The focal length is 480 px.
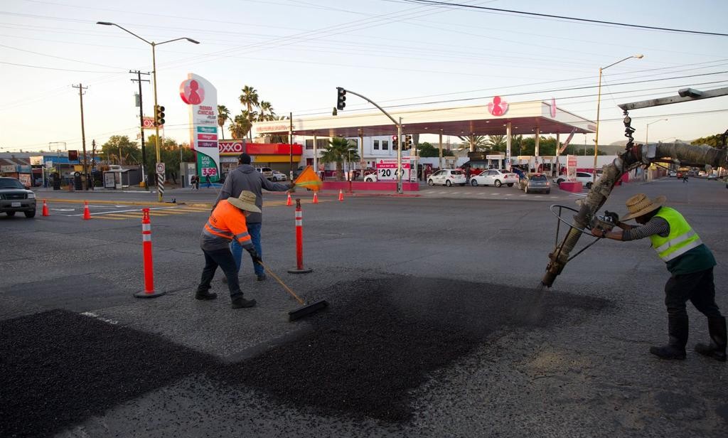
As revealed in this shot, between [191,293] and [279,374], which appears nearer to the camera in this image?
[279,374]

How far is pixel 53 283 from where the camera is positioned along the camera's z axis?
7.87 metres

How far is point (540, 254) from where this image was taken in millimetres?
10023

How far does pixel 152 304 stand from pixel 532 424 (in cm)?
511

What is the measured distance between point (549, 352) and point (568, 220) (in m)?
13.2

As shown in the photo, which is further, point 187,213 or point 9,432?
point 187,213

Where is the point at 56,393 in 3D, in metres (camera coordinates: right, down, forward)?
(-2.50, 1.42, 3.91)

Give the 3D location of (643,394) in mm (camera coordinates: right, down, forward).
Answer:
(2248, 1412, 3867)

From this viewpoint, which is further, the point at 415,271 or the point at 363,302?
the point at 415,271

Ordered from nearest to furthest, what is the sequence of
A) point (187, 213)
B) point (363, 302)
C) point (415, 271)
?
1. point (363, 302)
2. point (415, 271)
3. point (187, 213)

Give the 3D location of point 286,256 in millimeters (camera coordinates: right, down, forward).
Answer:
(-1608, 778, 10008)

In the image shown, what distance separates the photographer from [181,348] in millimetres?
4879

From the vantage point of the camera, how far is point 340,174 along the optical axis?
5512 cm

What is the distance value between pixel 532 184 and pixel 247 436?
1293 inches

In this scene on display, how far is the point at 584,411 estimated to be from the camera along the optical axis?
3607mm

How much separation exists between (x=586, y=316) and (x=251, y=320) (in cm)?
403

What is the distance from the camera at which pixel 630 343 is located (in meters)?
4.93

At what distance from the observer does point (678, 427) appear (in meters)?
3.37

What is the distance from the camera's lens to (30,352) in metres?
4.77

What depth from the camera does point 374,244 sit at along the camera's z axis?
453 inches

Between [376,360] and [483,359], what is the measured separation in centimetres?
102

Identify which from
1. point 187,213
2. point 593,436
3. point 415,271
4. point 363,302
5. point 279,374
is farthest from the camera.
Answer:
point 187,213

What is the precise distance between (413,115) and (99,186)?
3848 centimetres
